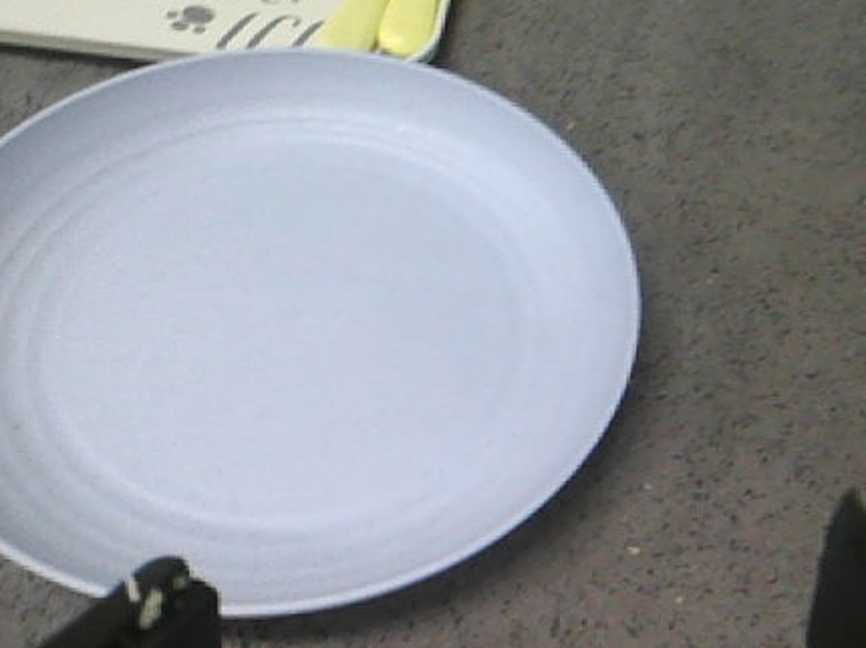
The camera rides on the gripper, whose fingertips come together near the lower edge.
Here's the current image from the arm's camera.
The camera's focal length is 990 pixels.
What is the lateral distance, with direction, from the gripper tips to the plate at 268,316 (cm)? A rough figure will do.
left 8cm
Need the vertical delta between the gripper's pointing axis and the pale yellow utensil at 407,25 in end-effector coordinates. Measure in cm. A rough figure will do.
up 5cm
In the direction the gripper is pointing, how far off is the plate at 268,316 (cm)? A rough figure will do.
22cm
Robot, how far forward along the approach axis is the pale yellow utensil at 407,25 from your fingertips (cm)? A rough figure will do.
34cm
With respect to the gripper, is the pale yellow utensil at 407,25 located on the left or on the right?
left
